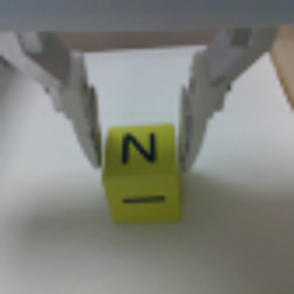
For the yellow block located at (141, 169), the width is 3.2 cm.
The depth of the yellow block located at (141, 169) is 16.2 cm.
